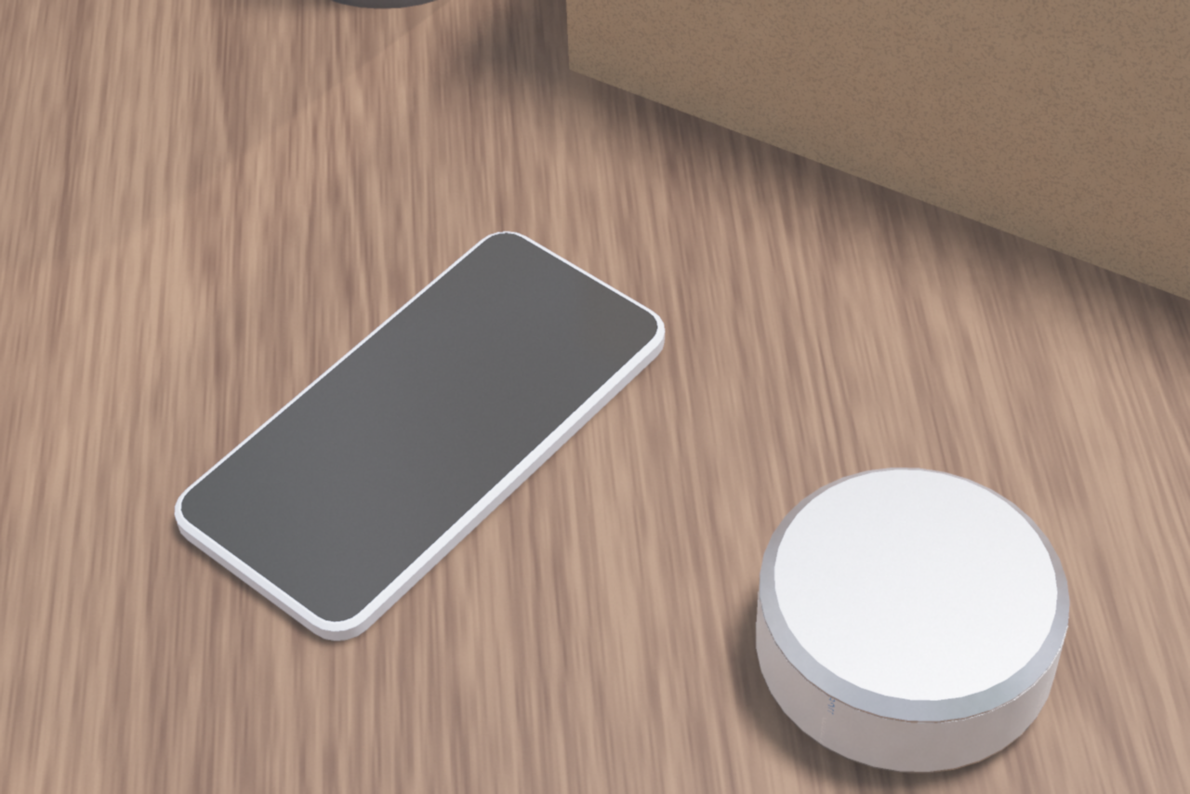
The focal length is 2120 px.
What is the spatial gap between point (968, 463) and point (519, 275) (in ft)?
0.520

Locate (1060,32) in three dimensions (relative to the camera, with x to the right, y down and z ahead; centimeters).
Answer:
(14.2, -11.1, 64.4)

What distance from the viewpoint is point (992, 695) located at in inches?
21.99

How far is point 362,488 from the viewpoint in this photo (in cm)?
64.0

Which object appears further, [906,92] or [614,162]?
[614,162]

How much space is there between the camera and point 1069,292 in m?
0.696

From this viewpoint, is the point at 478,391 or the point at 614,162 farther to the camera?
the point at 614,162

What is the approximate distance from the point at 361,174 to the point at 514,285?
8.4 centimetres

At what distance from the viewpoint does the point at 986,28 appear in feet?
2.159

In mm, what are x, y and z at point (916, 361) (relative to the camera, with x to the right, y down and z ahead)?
(103, -11, 678)

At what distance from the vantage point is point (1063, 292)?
2.284ft

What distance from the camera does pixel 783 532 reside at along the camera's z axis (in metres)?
0.593

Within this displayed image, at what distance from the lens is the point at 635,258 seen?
710 millimetres

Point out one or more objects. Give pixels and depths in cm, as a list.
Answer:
- phone [418,433]: 65.3 cm

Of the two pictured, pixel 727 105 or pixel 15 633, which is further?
pixel 727 105

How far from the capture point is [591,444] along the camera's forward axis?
65.9 cm

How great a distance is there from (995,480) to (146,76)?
34.6 cm

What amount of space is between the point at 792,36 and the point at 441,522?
0.676 ft
